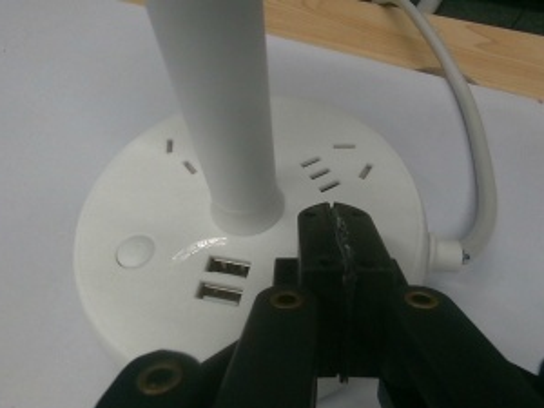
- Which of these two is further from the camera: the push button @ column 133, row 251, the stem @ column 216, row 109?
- The push button sits farther back.
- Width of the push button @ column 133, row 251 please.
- Probably around 1.2 cm.
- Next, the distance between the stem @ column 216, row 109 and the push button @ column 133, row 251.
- Best guess: 6.0 cm.
